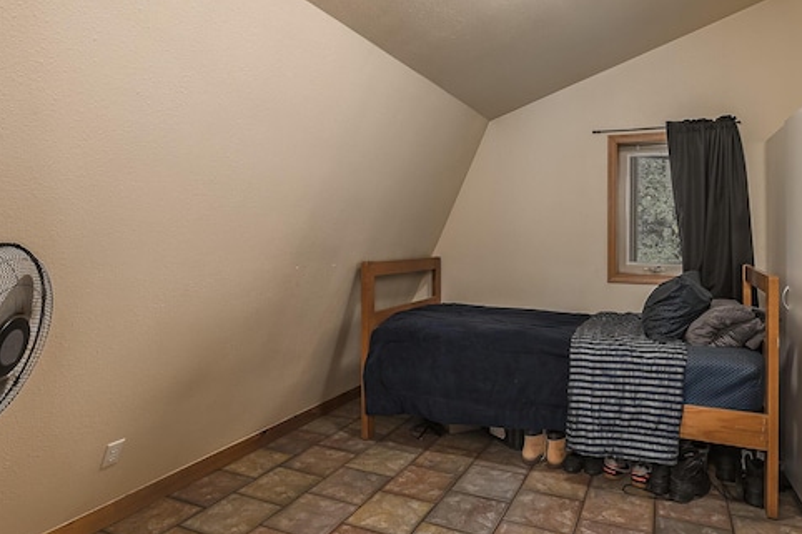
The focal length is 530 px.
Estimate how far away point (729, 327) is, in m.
2.477
